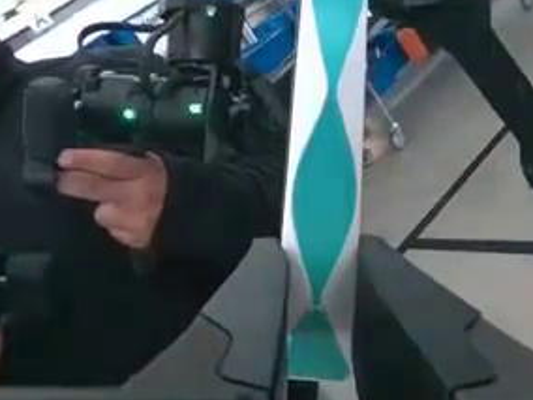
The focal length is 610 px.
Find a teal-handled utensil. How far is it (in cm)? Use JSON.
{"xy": [323, 62], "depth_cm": 10.1}
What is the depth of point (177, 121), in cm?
46.8
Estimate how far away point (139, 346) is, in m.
0.601
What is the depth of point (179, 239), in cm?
49.6
